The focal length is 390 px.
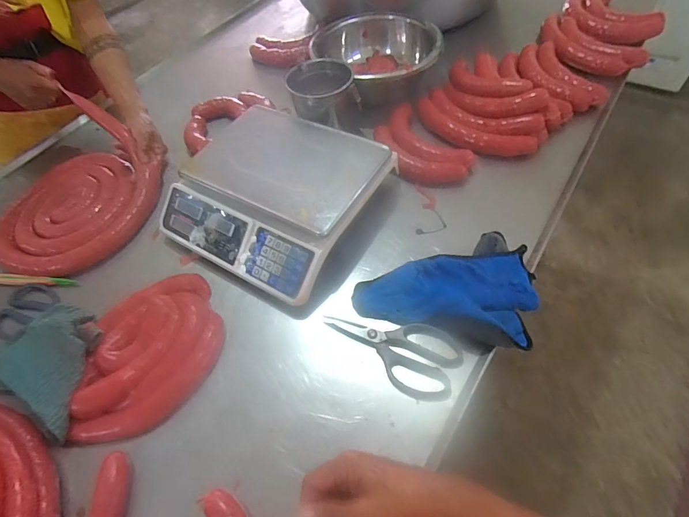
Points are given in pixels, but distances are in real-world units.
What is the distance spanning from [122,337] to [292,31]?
977mm

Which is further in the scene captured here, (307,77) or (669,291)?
(669,291)

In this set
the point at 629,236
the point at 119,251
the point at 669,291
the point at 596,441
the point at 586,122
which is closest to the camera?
the point at 119,251

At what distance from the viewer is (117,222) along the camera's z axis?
74.1 cm

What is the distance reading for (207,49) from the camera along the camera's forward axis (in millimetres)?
1077

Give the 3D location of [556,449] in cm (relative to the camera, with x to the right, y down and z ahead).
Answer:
(63.1, 57.3, 120.4)

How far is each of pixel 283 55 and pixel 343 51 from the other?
21.3cm

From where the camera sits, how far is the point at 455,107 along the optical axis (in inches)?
33.01

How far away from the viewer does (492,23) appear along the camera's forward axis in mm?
1103

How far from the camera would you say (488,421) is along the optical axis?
1.220 meters

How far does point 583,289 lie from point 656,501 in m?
0.691

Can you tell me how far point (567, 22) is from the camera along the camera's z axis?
3.244 ft

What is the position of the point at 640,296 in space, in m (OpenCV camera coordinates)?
(1.098, 0.143, 1.510)

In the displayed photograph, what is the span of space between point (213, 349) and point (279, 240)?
197 millimetres

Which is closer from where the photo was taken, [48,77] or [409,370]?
[409,370]

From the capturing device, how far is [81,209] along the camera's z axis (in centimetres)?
74.8

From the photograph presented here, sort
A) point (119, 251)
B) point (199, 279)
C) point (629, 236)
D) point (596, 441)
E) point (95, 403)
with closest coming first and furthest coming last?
point (95, 403), point (199, 279), point (119, 251), point (596, 441), point (629, 236)

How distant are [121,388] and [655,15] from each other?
1344 millimetres

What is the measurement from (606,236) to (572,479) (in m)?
1.009

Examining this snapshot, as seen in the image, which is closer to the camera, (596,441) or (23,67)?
(23,67)

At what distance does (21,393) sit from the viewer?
0.537 meters

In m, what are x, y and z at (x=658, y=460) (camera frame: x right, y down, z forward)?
(0.906, 0.583, 1.175)

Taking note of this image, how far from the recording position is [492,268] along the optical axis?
1.983 feet
